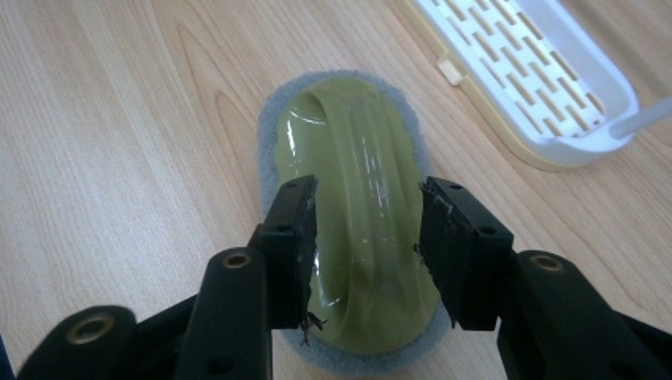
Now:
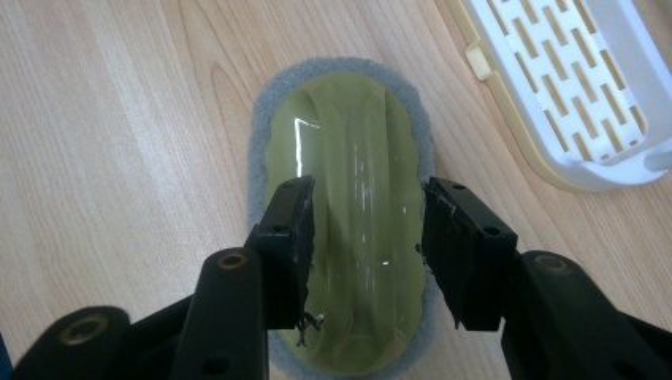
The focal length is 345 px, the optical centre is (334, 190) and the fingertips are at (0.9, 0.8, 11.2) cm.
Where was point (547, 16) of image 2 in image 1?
[500, 29]
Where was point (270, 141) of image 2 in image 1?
[277, 145]
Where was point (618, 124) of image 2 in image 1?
[580, 108]
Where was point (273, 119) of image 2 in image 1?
[278, 124]
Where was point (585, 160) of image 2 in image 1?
[558, 136]
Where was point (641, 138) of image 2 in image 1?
[601, 118]
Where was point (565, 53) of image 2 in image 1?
[521, 56]
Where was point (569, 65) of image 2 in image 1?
[527, 65]
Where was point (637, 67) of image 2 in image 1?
[583, 60]
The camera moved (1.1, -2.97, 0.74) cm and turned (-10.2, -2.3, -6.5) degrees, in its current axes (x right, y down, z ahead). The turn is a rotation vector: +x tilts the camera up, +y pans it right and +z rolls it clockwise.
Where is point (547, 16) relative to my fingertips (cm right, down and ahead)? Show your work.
Match in image 1: (500, 29)
Lens distortion: small
With the camera's turn undone = (500, 29) rotated by (10.2, 2.3, 6.5) degrees = (559, -34)
Disparity in y = -34 - 16 = -50 px
Pixels from centre = -34 - 190 = -224 px
Depth = (focal length × move down - pixels from centre × move ahead) / disparity = (345 × (-2.97) - (-224) × 0.74) / (-50) = (-1024.65 - (-165.76)) / (-50) = -858.89 / (-50) = 17.2 cm
Right of the camera ≈ 10.8 cm
Down from the camera ≈ -8.9 cm
From the fingertips = (right, down, depth) - fingertips = (10.8, -8.9, 17.2) - (0.9, 0.8, 11.2) = (9.9, -9.7, 6.0) cm
Between the fingers? no
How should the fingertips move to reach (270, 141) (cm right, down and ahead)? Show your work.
Match in image 1: (277, 145)
Lens distortion: small
With the camera's turn undone = (277, 145) rotated by (10.2, 2.3, 6.5) degrees = (298, 75)
Disparity in y = 75 - 141 = -66 px
Pixels from centre = 75 - 190 = -115 px
Depth = (focal length × move down - pixels from centre × move ahead) / disparity = (345 × (-2.97) - (-115) × 0.74) / (-66) = (-1024.65 - (-85.1)) / (-66) = -939.55 / (-66) = 14.2 cm
Right of the camera = (x - centre x) × depth / focal length = (270 - 334) × 14.2 / 345 = -2.6 cm
Down from the camera = (y - centre y) × depth / focal length = (141 - 190) × 14.2 / 345 = -2.0 cm
From the fingertips = (right, down, depth) - fingertips = (-2.6, -2.0, 14.2) - (0.9, 0.8, 11.2) = (-3.5, -2.8, 3.0) cm
Between the fingers? no
